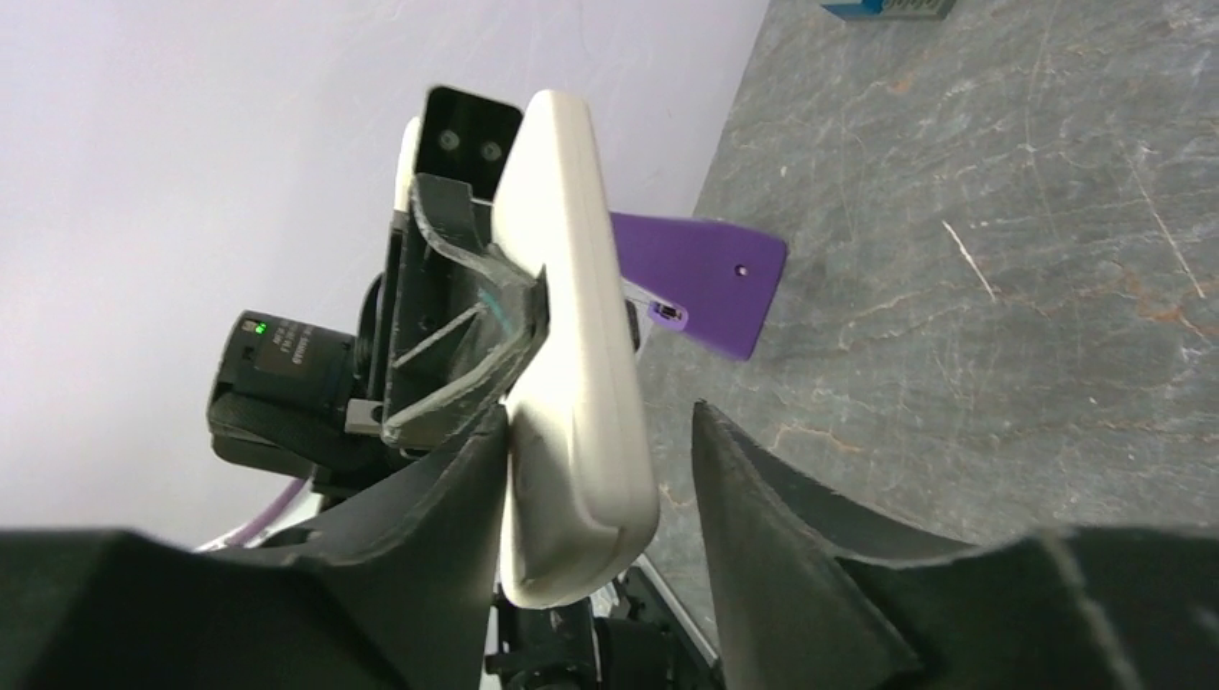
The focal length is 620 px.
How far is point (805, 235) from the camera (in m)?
0.502
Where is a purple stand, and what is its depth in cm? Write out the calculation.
Location: (705, 265)
Endpoints: (666, 326), (705, 220)
Apparent span = sqrt((705 - 666)^2 + (326 - 220)^2) = 113 px
Physical span ≈ 9.5 cm
Distance = focal length * physical span / apparent span = 620 * 9.5 / 113 = 52.1 cm
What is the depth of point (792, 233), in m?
0.519
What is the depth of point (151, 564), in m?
0.036
